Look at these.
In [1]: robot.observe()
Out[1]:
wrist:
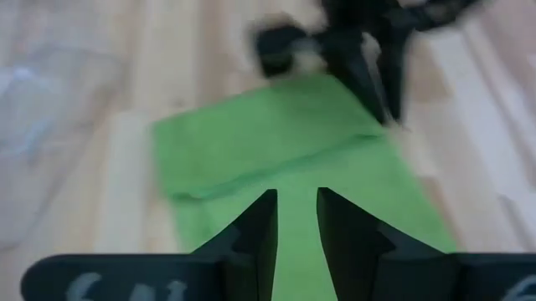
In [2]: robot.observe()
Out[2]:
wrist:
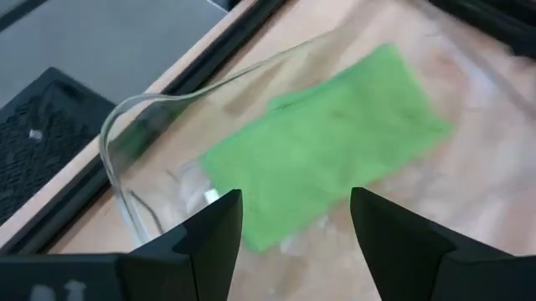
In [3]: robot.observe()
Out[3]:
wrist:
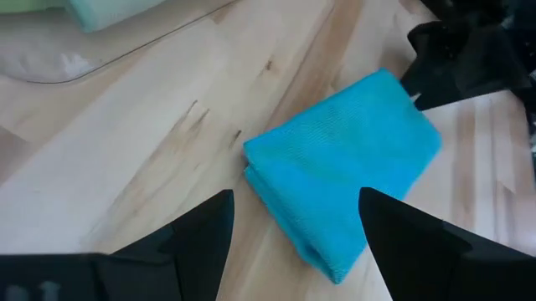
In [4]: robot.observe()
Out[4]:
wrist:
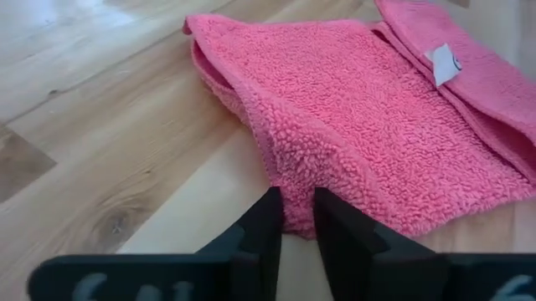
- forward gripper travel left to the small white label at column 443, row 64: 7.3 centimetres
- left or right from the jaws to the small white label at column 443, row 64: right
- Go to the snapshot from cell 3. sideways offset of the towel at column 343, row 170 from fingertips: right: 4.3 centimetres
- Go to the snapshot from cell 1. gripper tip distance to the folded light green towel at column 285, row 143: 15.4 centimetres
